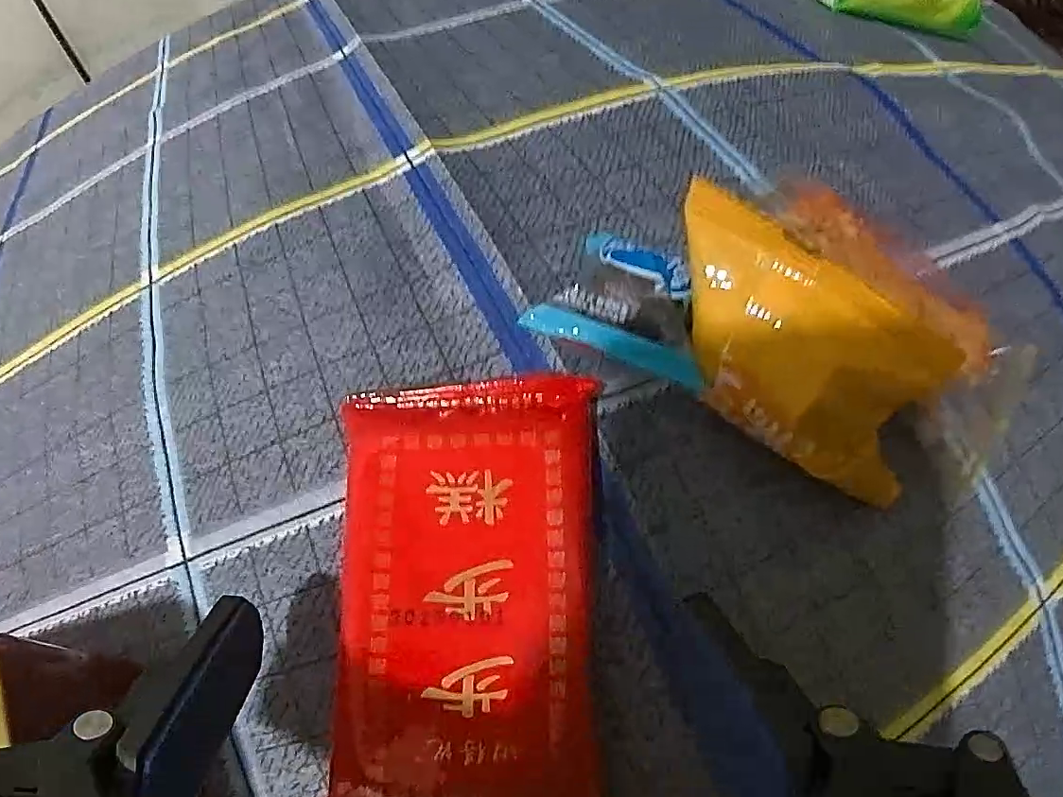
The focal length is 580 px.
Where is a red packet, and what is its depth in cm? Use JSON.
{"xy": [465, 739], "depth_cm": 10.2}
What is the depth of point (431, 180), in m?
0.18
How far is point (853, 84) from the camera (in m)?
0.18
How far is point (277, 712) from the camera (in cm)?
12.1
